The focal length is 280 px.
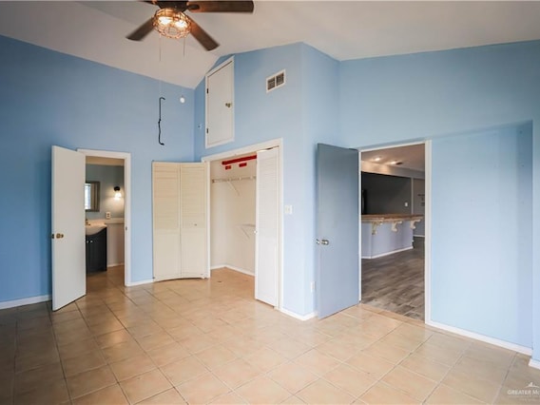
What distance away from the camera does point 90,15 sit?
3.47 meters

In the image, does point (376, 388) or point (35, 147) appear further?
point (35, 147)

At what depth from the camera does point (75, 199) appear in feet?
12.5

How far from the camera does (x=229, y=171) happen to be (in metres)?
5.73

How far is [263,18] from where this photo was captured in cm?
301

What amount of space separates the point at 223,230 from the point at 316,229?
9.43 feet

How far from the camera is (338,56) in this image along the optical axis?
11.9 ft

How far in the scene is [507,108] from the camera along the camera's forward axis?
2.60 metres

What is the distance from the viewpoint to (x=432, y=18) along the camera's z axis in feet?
8.11

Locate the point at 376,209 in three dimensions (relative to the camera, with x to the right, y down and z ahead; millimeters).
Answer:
(4079, 277, 10981)

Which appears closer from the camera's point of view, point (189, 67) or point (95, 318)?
point (95, 318)

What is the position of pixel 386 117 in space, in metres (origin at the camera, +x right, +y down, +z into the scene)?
(1.38, -1.01, 3.38)

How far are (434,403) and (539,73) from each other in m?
2.76

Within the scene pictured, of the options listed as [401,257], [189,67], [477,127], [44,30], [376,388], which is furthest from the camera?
[401,257]

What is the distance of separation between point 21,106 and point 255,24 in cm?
333

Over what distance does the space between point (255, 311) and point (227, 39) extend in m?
3.61

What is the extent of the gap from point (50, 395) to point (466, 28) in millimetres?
4412

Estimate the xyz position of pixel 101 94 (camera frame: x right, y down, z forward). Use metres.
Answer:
(-2.67, -1.70, 4.28)

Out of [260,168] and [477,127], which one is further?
[260,168]

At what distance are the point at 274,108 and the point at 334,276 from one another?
7.47ft

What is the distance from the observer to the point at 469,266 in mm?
2989

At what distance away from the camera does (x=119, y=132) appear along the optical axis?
14.6ft

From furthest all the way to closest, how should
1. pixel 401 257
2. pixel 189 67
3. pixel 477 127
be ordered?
pixel 401 257, pixel 189 67, pixel 477 127
